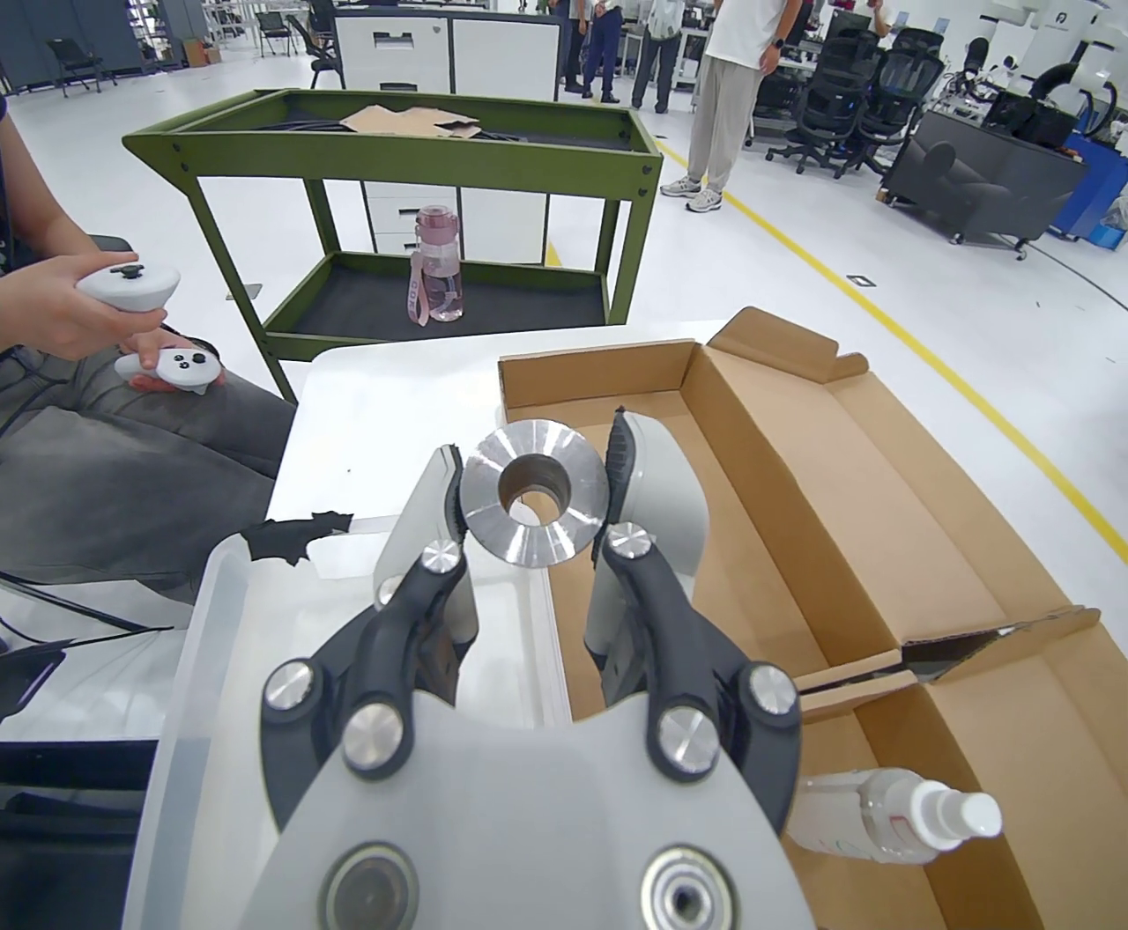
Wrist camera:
Suppose someone rolled the white bottle located at (883, 815) directly at the round silver bushing located at (561, 460). Would it head toward the right or left of the photo?
1. right
2. left
Answer:
2.
From which side of the photo should a sideways-moving cover start so that the white bottle located at (883, 815) stays visible longer than the pink bottle located at (436, 227), left or right?
1. left
2. right
Answer:
1.
Which is more likely to get stuck when fed through a small hole, the round silver bushing located at (561, 460) or the pink bottle located at (436, 227)?
1. the pink bottle
2. the round silver bushing
Answer:
1.
Placing ten identical items end to end, which would make the longer row: ten of the pink bottle located at (436, 227) or the round silver bushing located at (561, 460)?
1. the pink bottle
2. the round silver bushing
Answer:
1.
Cutting away the image from the bottom up, is the pink bottle located at (436, 227) gone before the round silver bushing located at (561, 460)?
1. yes
2. no
Answer:
2.
